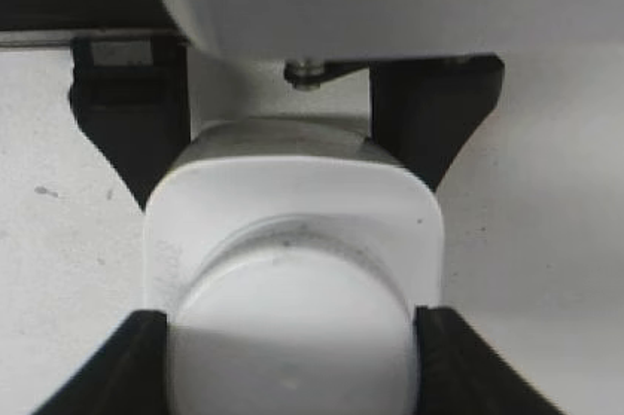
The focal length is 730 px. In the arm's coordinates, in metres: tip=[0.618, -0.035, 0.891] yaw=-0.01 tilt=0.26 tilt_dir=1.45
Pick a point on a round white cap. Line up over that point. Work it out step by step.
Round white cap: at (292, 371)
Going straight down, the gripper lands at: (293, 364)
Offset right in the image ≈ -0.001 m
Offset up in the image ≈ 0.005 m
Image right, in the arm's axes = (cos(yaw), sin(yaw)) = (cos(-0.01), sin(-0.01)) = (1.000, -0.010)
Image up, in the arm's axes = (-sin(yaw), cos(yaw)) = (0.010, 1.000)
Move = offset right × image right + offset up × image up = -0.001 × (1.000, -0.010) + 0.005 × (0.010, 1.000) = (-0.001, 0.005) m
Goal = tip + move = (0.618, -0.035) + (-0.001, 0.005) = (0.617, -0.030) m
Length of the move = √((-0.001)² + 0.005²) = 0.005 m
Lined up to begin with (within 0.02 m)? 0.005 < 0.02, so yes
